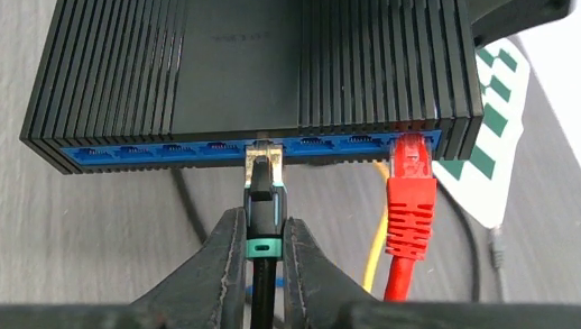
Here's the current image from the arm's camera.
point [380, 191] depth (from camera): 41.9 cm
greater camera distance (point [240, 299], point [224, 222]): Point [224, 222]
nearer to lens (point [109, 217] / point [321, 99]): Point [321, 99]
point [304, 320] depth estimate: 7.1 cm
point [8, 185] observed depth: 26.4 cm
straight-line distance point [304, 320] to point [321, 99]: 8.0 cm
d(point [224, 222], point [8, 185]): 18.9 cm
